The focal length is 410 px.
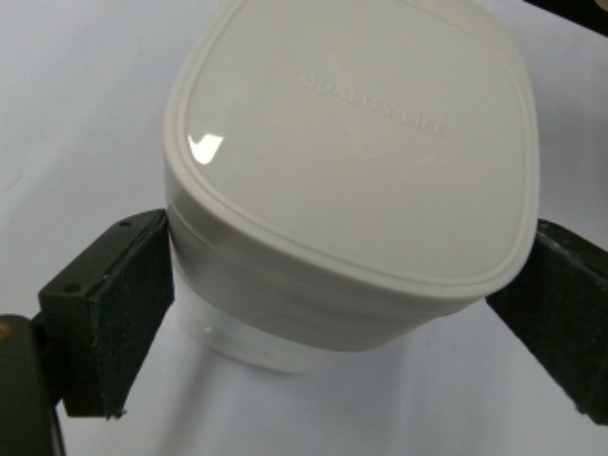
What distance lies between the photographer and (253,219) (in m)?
0.07

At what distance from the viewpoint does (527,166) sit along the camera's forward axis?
81 millimetres

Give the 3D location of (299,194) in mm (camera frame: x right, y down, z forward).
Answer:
(-1, -6, 69)

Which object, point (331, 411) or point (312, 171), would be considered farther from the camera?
point (331, 411)

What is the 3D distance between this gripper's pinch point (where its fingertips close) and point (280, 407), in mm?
87

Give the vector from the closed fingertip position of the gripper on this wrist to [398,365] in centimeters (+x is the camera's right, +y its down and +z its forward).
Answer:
(3.5, 5.8, 6.9)

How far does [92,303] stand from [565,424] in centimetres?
21.0

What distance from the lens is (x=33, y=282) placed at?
160mm

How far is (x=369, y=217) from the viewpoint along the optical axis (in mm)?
70

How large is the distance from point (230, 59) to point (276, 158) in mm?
22

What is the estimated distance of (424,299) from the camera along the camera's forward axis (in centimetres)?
8.2

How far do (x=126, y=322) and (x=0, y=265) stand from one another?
121 mm

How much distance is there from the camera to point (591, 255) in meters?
0.08

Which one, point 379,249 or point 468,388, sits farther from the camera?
point 468,388

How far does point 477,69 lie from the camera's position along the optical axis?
8.7 centimetres

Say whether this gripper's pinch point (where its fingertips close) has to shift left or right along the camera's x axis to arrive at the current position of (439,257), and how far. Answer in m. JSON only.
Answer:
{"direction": "right", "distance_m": 0.020}

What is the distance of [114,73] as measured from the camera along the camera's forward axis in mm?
211

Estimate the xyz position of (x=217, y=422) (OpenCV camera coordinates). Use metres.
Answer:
(-0.033, 0.074, 0.155)

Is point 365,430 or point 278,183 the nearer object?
point 278,183

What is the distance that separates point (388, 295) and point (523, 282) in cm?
3.6

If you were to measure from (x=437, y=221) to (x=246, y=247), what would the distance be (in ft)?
0.11

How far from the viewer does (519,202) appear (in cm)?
7.8

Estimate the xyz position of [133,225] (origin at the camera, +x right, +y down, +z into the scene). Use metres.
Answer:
(-0.038, -0.001, 0.090)

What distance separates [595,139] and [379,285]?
0.936 feet

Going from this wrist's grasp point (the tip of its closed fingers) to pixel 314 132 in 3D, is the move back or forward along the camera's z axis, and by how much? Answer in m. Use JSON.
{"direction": "back", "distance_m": 0.038}
